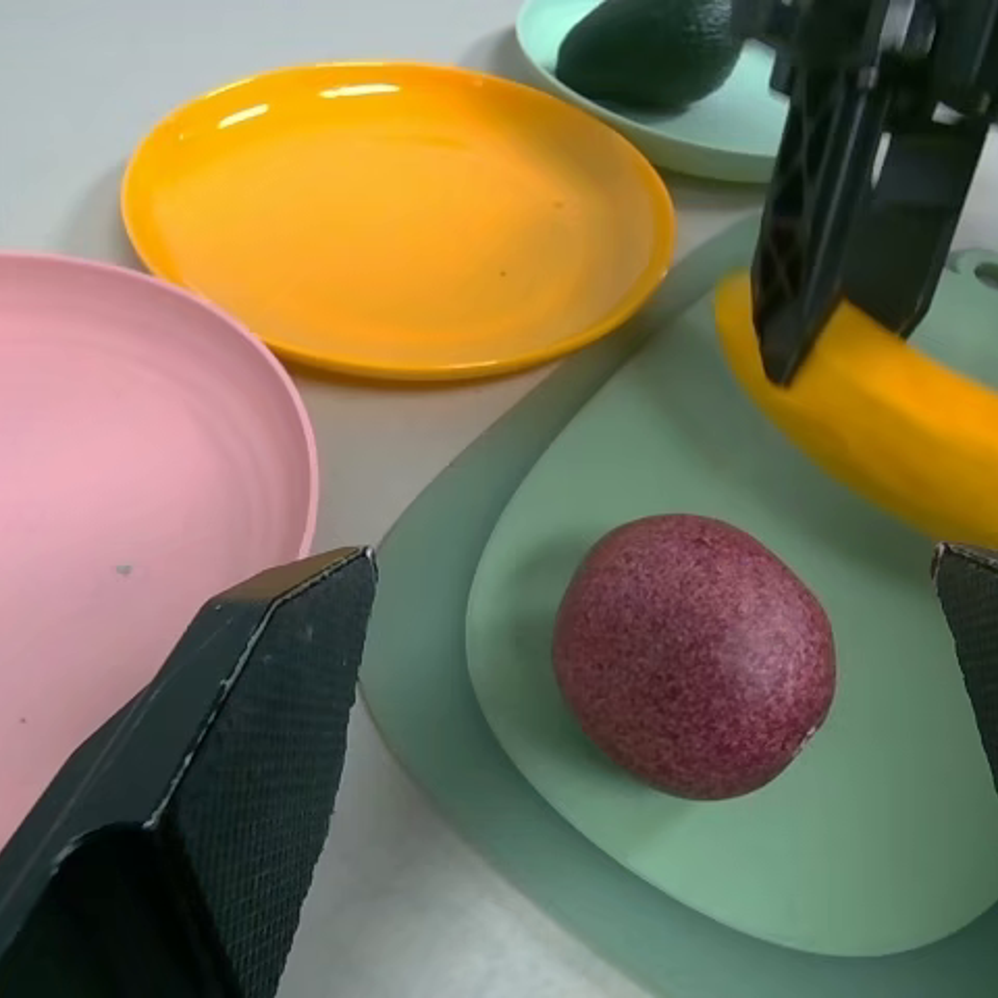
Q1. A laser rangefinder at the camera fires one pulse that strikes both the fruit at [695, 660] and the avocado. Does the reflection off the fruit at [695, 660] come back later?
A1. No

Q2. Is a small rightward camera yaw a good way to centre the fruit at [695, 660]?
A2. Yes

Q3. If this photo were mirrored side-to-side, on which side of centre would the fruit at [695, 660] be: right or left?
A3. Left

